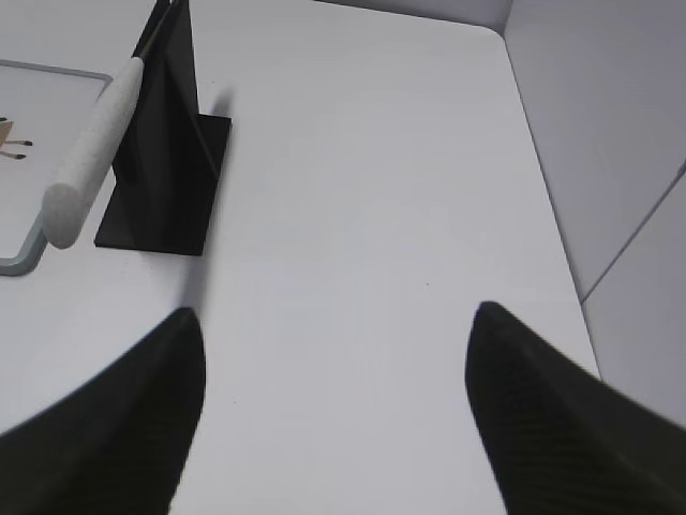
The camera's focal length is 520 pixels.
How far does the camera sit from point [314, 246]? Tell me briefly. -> Measured from the camera, point [314, 246] is 43.4 cm away.
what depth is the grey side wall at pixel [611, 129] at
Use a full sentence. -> The camera's distance to the grey side wall at pixel [611, 129] comes out to 41.9 cm.
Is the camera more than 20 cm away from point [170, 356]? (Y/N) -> N
